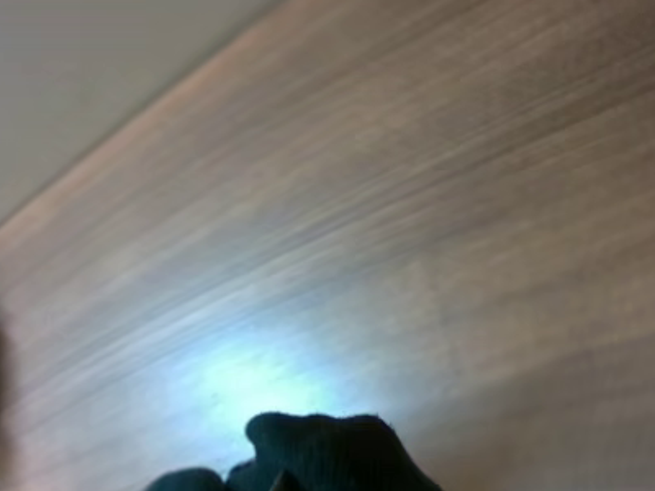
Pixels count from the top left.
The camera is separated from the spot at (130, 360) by 54.5 cm.
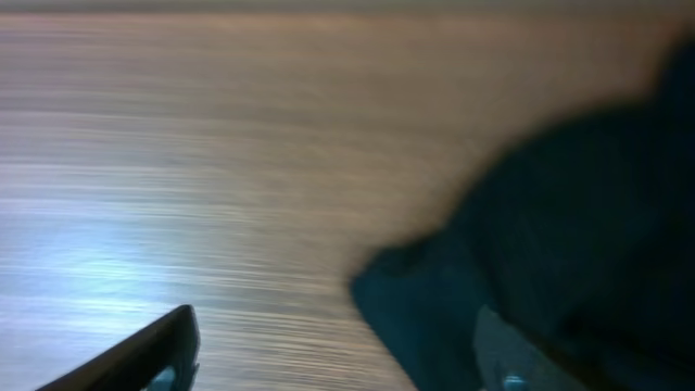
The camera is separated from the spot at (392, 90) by 26.2 cm.
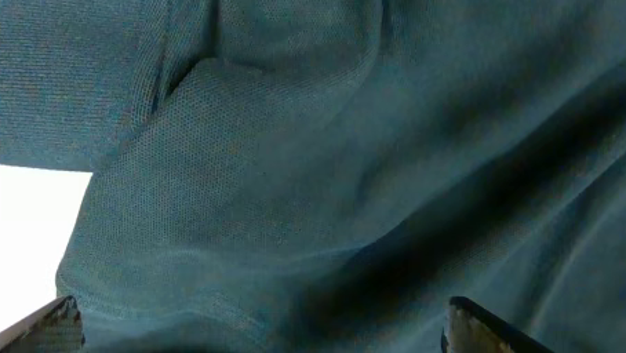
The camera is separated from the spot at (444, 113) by 17.6 cm.
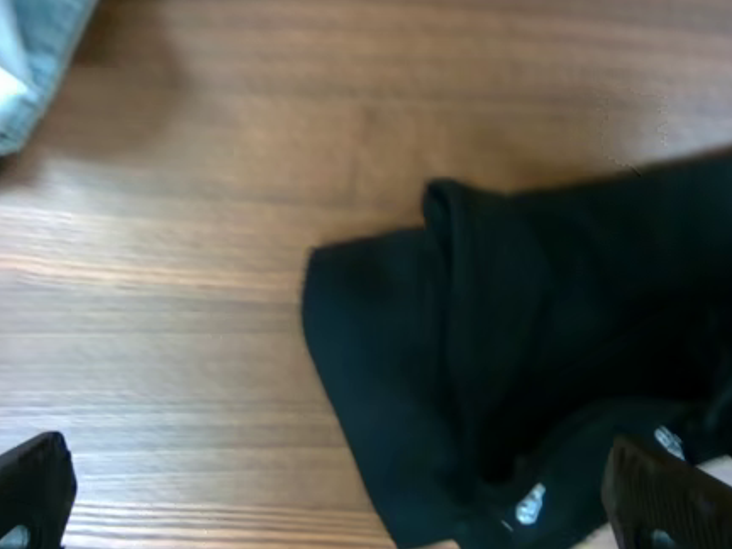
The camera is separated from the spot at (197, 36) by 25.3 cm.
